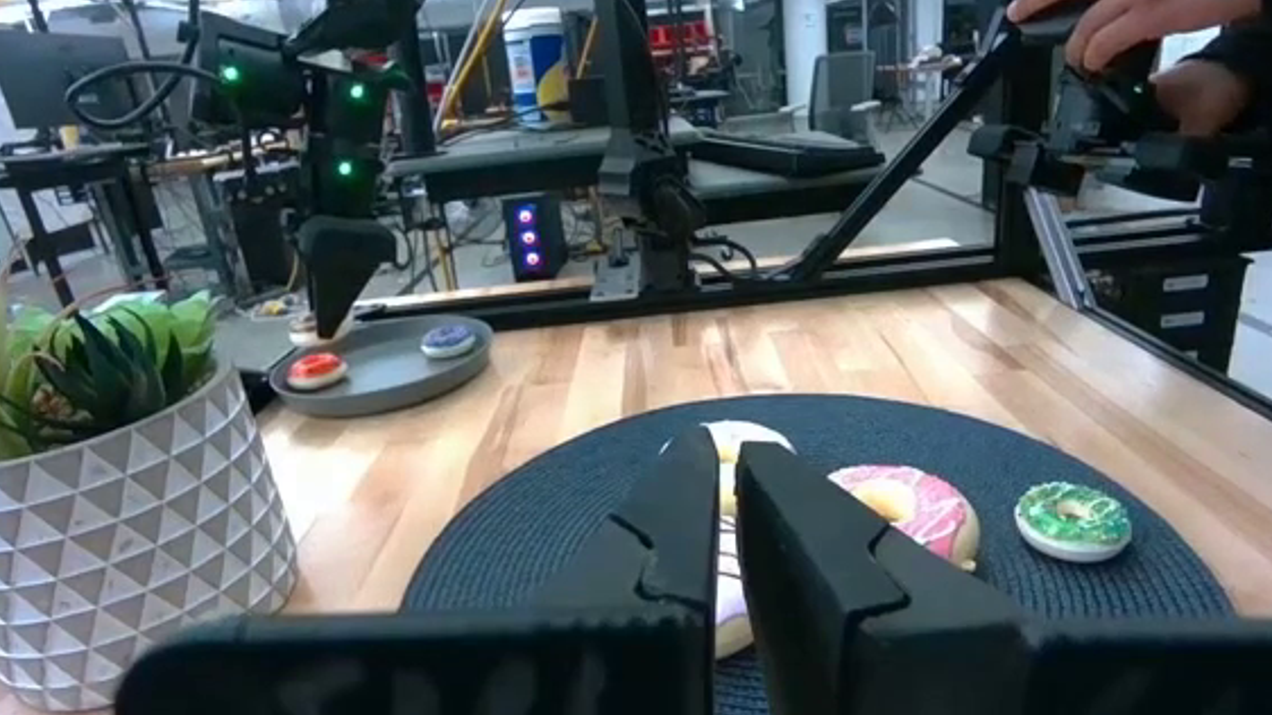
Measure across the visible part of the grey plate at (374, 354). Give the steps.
Real size ≈ 18.5 cm
Opposite edges: (274, 387), (489, 344)
Apparent size = sqrt((489 - 274)^2 + (387 - 344)^2) = 219 px
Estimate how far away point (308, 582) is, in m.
0.406
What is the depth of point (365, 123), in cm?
53.1
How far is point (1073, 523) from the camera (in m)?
0.350
